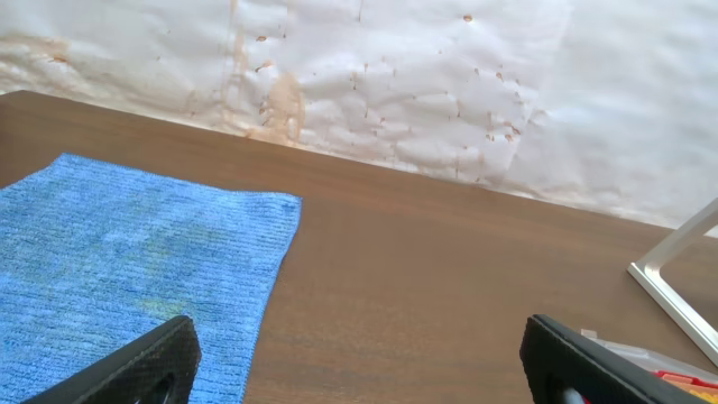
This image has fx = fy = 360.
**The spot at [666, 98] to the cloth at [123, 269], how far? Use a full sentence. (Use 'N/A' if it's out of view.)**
The segment joining the spot at [666, 98] and the cloth at [123, 269] has a length of 29.9 in.

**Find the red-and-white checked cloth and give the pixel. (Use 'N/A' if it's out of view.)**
N/A

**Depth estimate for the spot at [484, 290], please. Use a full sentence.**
The depth at the spot at [484, 290] is 15.5 in.

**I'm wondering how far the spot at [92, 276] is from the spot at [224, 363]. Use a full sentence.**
Taking depth into account, the spot at [224, 363] and the spot at [92, 276] are 5.5 in apart.

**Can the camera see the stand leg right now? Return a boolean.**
True

